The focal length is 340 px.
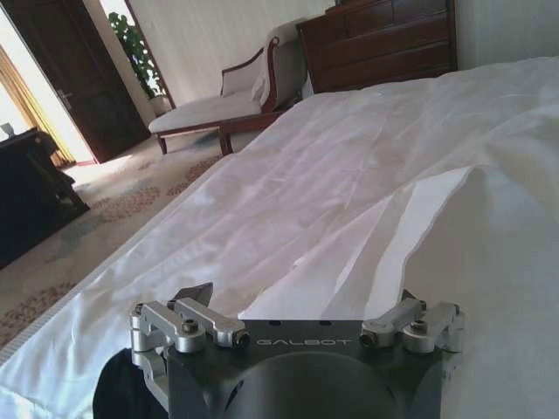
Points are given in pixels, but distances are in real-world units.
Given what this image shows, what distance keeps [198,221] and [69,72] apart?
4.470m

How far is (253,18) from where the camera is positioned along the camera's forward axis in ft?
11.241

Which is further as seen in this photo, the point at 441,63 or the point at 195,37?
the point at 195,37

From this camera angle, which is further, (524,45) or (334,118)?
(524,45)

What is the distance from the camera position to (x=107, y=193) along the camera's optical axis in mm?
3450

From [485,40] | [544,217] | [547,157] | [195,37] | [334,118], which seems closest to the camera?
[544,217]

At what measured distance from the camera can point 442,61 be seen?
2.553 metres

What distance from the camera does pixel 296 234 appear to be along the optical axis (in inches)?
26.70

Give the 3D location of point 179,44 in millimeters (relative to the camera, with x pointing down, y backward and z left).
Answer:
(-1937, -3926, 1116)

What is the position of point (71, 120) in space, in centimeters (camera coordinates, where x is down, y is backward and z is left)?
(-114.8, -424.3, 256.2)

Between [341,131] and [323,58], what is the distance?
2.116m

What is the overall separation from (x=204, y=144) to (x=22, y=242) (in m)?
1.943

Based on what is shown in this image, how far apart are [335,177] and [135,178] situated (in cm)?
318.2

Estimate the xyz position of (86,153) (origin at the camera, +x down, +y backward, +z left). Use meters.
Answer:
(-0.784, -4.549, 2.532)

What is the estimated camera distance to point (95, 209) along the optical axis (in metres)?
3.154

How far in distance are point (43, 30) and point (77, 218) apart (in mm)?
2516

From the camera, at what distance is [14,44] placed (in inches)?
154.55

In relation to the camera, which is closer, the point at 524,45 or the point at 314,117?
the point at 314,117

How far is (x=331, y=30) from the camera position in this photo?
2755 millimetres

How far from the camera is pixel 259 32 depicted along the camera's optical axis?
11.419ft

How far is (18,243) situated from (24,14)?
276.3 cm

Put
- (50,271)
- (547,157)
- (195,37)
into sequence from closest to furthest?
1. (547,157)
2. (50,271)
3. (195,37)

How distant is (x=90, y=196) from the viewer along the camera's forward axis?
3.509 m
